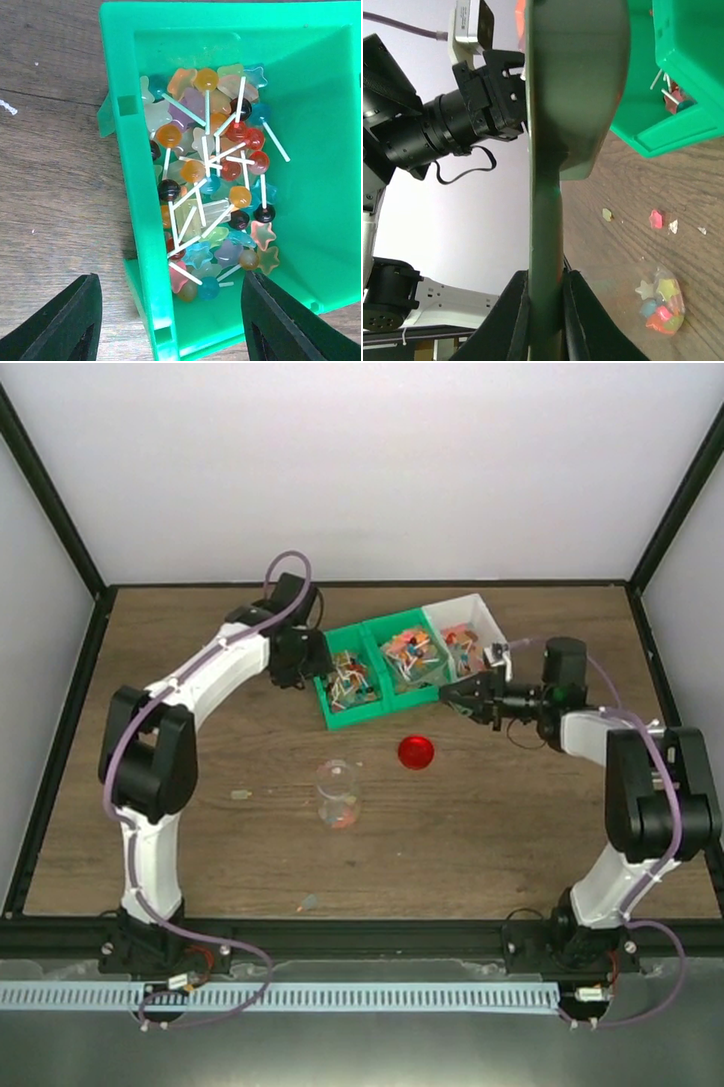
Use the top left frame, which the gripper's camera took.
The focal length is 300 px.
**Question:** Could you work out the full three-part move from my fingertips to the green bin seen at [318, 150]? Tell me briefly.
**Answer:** Go 3.2 in to the right, 0.8 in up and 3.2 in forward.

